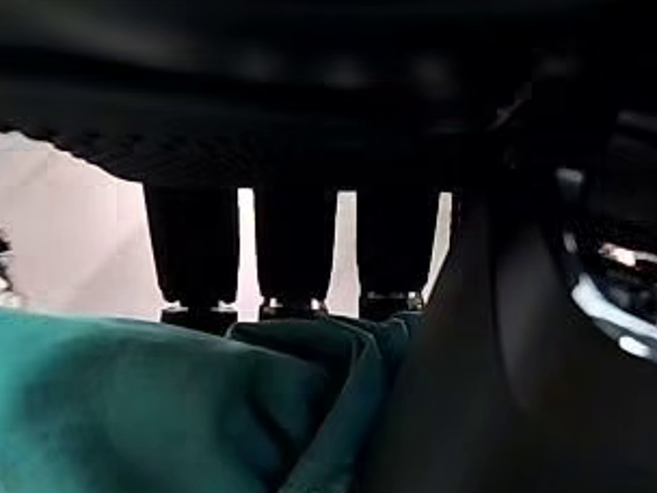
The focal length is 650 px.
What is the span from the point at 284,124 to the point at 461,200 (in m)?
0.02

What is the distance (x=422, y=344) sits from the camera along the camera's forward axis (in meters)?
0.07

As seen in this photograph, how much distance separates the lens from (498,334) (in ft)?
0.19

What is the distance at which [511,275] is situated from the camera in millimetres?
59

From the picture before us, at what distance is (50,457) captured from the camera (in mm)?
80

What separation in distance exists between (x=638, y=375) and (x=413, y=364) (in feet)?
0.09

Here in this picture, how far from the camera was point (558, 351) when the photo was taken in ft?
0.18

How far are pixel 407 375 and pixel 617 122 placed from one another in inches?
1.40

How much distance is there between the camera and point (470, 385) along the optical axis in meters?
0.06

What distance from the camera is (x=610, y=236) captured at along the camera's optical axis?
6.1cm

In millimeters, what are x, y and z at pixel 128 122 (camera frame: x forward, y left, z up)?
(64, 19, 11)

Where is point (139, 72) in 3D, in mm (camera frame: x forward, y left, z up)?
(59, 16, 15)

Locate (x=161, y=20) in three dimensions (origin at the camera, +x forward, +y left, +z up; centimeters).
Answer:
(5.4, 1.3, 1.7)

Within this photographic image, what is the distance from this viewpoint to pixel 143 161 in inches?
3.17

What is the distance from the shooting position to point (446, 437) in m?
0.07

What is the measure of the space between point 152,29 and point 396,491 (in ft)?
0.18

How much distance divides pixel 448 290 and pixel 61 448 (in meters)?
0.05
